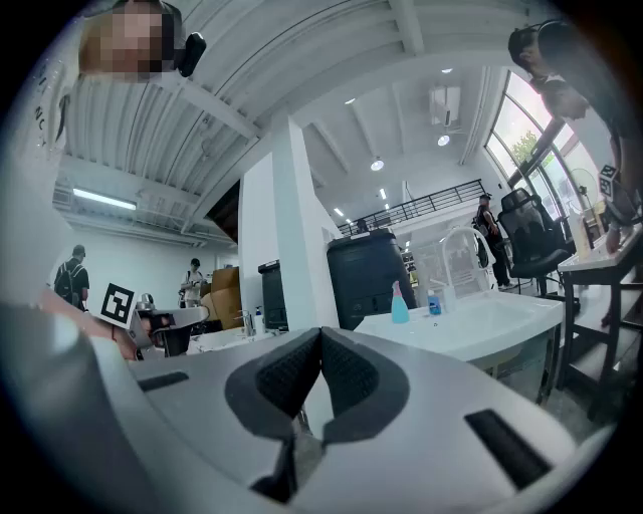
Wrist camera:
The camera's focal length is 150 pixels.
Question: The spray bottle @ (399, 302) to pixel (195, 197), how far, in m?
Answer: The distance is about 3.155 m.

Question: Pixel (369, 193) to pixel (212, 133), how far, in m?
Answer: The distance is about 6.106 m.

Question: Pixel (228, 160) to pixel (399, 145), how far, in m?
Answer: The distance is about 5.831 m.

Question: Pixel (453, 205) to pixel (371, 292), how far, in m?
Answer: The distance is about 6.444 m.

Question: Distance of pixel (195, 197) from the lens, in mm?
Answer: Maybe 2079 mm.

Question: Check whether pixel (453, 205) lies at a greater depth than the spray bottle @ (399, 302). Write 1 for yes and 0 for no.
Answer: 1

